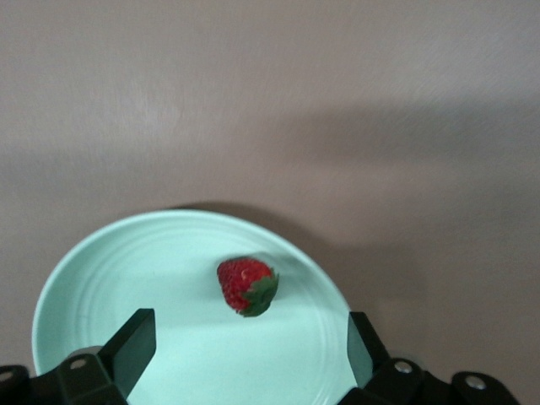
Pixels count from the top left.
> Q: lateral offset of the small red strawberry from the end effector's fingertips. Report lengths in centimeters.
Left by 0.3 centimeters.
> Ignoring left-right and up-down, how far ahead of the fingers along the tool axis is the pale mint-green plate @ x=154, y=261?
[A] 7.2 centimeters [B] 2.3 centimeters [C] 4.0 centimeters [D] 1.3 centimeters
[C]
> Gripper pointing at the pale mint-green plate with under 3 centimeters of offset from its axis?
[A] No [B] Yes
[A]
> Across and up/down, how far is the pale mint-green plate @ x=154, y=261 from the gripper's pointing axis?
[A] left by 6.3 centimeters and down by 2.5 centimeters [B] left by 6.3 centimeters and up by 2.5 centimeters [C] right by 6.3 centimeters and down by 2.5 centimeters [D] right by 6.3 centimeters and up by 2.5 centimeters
[B]
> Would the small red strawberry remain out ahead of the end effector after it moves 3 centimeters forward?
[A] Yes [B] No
[B]
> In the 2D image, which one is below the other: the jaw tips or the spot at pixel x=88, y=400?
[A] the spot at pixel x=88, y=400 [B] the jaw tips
[A]
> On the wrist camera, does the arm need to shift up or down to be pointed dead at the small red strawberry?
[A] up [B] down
[A]
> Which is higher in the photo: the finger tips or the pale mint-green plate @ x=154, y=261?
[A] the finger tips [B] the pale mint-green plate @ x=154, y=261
[B]
